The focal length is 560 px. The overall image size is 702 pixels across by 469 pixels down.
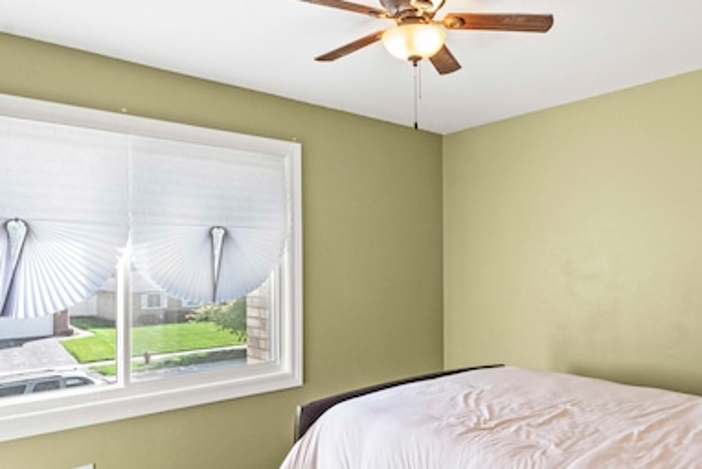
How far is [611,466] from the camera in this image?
1629 mm

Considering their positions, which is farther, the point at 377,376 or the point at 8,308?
the point at 377,376

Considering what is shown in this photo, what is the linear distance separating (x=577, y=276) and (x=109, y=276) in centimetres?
286

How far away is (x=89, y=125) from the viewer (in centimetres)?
315

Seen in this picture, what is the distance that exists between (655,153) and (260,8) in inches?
93.1

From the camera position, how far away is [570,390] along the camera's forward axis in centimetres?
273

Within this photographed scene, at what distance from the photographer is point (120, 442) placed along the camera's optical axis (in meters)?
3.15

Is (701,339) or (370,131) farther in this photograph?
(370,131)

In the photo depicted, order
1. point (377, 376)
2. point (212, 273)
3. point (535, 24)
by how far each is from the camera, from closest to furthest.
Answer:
point (535, 24) < point (212, 273) < point (377, 376)

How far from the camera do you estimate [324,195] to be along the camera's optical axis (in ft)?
13.1

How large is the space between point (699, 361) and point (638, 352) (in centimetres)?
37

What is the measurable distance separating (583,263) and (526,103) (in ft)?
3.81

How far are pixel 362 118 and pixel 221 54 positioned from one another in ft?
4.38

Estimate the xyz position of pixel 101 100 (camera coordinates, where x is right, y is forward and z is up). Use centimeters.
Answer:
(-129, 321, 70)

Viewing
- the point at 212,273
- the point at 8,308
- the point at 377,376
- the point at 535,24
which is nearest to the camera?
the point at 535,24

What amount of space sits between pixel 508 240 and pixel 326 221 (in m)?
1.36

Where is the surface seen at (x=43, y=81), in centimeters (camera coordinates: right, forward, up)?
(-150, 305, 75)

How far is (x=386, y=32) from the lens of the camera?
2211 millimetres

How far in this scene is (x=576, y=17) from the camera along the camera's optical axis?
252 cm

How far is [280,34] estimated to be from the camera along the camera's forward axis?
2.84 meters

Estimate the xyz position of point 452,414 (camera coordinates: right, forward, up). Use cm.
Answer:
(44, 231, -76)

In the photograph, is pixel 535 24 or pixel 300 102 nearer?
pixel 535 24

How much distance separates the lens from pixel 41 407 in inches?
116
